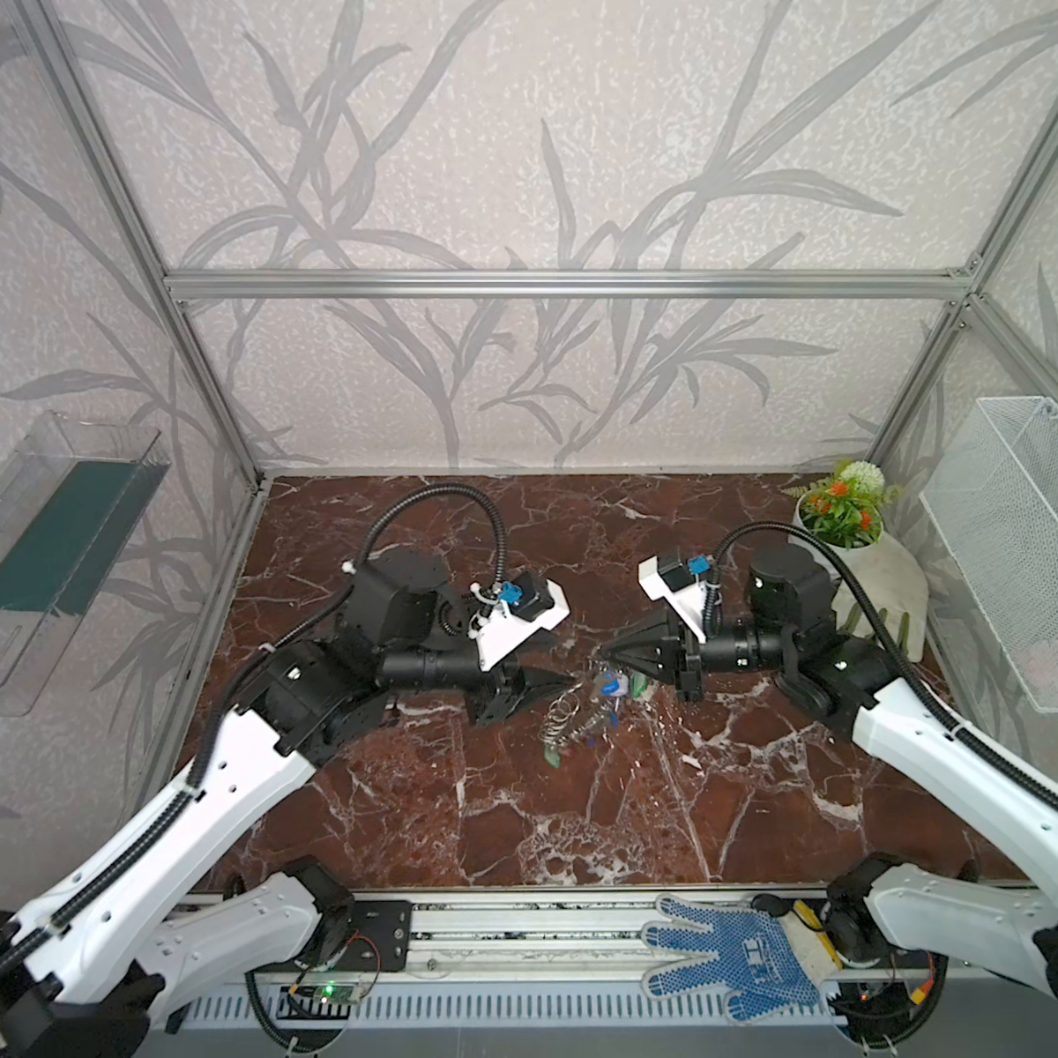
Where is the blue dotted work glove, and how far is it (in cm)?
(783, 964), 71.8 cm
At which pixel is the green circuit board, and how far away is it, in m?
(333, 992), 0.717 m
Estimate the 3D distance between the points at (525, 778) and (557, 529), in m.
0.448
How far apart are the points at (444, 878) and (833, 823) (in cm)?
50.1
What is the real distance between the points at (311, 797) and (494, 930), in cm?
29.0
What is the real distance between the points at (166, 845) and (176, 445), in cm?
79.2
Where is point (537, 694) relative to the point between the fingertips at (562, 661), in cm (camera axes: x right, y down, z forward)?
-2.5, 2.5, -3.0
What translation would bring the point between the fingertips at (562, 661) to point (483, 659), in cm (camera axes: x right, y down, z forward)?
-7.3, -1.6, -6.9
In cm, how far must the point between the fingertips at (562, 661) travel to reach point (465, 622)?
10.5
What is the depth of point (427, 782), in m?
0.869
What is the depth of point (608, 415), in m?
1.193
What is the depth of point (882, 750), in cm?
53.6
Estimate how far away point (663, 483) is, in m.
1.234
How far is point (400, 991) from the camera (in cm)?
72.2
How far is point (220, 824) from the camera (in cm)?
42.4
